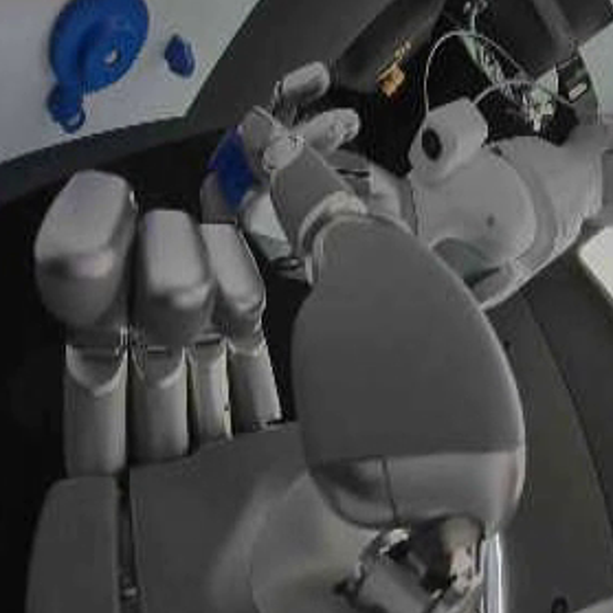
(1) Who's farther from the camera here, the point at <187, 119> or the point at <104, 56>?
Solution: In terms of distance to the camera, between the point at <187, 119> and the point at <104, 56> the larger belongs to the point at <187, 119>.
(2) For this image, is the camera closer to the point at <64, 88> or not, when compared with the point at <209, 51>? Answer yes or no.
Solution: Yes
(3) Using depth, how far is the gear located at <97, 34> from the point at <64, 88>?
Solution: distance from the gear located at <97, 34> to the point at <64, 88> is roughly 3.9 centimeters
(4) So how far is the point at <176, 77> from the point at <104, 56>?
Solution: The real-world distance between the point at <176, 77> and the point at <104, 56> is approximately 11.8 centimeters.
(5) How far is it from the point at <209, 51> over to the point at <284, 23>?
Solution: The distance separating the point at <209, 51> and the point at <284, 23> is roughly 11.5 centimeters.
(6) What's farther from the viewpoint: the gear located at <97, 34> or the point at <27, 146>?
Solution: Comparing the gear located at <97, 34> with the point at <27, 146>, the object at greater depth is the point at <27, 146>.
